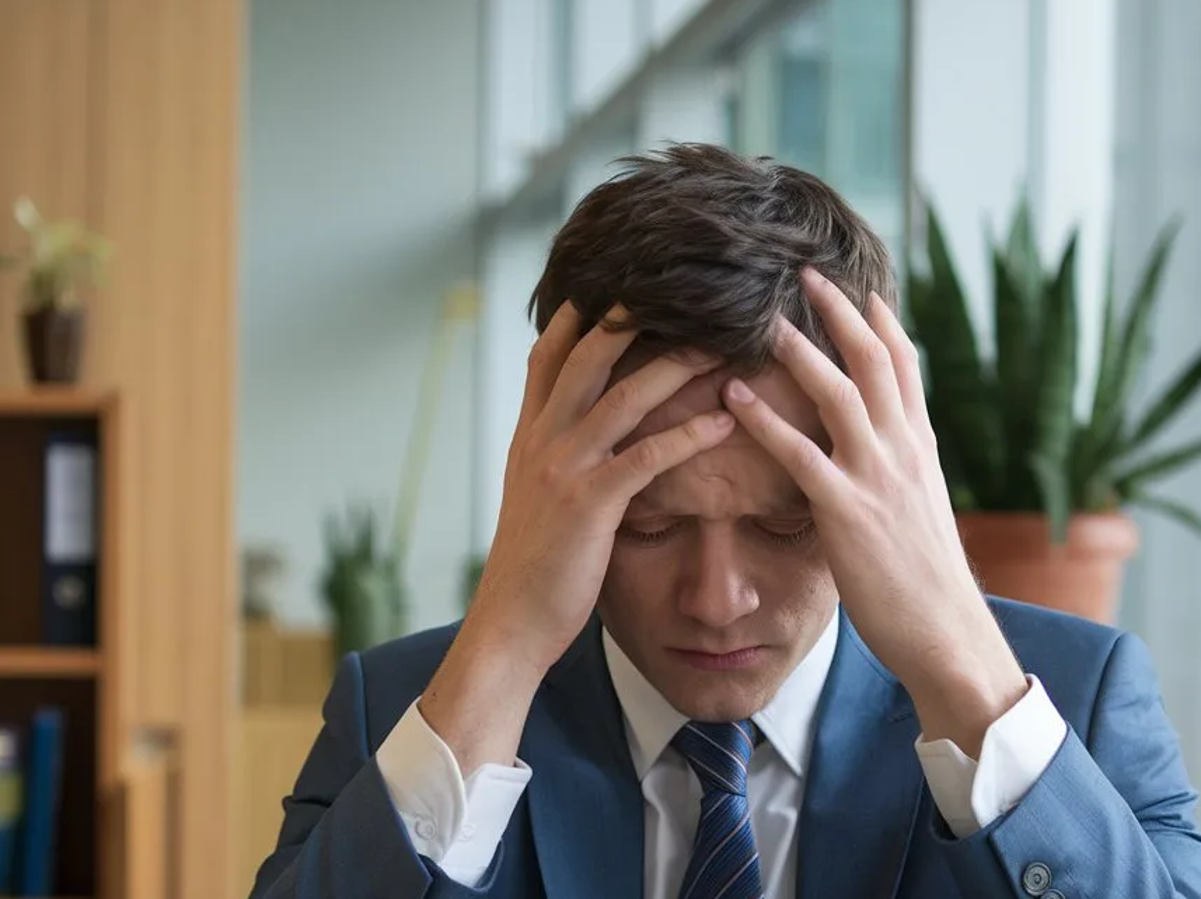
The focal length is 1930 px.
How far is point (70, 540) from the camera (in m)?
3.486
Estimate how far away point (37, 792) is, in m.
3.449
